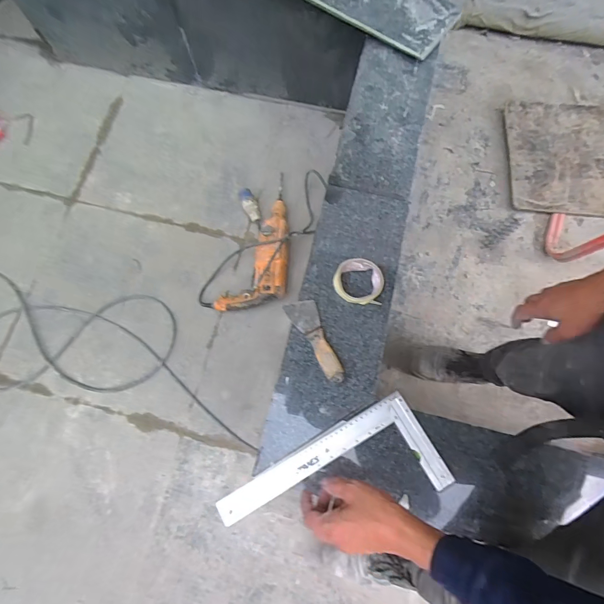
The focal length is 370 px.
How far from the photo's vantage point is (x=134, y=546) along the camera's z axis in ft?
3.204

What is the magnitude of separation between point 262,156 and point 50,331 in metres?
0.892

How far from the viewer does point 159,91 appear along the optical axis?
1.405 metres

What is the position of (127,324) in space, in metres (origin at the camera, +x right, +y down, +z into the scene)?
(-0.538, 0.070, 1.152)

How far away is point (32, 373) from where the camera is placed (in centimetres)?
112.4

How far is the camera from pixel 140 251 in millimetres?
1234

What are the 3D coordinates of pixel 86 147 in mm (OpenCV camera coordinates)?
(-780, -562, 1357)

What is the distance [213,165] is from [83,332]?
69.7cm

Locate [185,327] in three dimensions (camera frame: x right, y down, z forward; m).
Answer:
(-0.356, 0.079, 1.147)

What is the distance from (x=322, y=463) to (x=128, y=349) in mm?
761

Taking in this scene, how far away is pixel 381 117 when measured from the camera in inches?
33.33

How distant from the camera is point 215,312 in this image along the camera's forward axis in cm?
115.5

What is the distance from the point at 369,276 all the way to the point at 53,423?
3.250 ft

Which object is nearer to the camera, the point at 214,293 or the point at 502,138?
the point at 214,293

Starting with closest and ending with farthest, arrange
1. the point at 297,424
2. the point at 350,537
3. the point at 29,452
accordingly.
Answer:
the point at 350,537, the point at 297,424, the point at 29,452

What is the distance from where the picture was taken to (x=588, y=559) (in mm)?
446

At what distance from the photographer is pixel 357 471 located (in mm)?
629

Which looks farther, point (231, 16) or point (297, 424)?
point (231, 16)

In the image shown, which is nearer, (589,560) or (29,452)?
(589,560)

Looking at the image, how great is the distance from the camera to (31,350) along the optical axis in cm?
114.0

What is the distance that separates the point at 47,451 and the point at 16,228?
73.9 cm

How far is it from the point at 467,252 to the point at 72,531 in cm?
152.9

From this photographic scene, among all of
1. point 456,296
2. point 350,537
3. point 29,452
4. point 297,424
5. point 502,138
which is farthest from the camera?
point 502,138
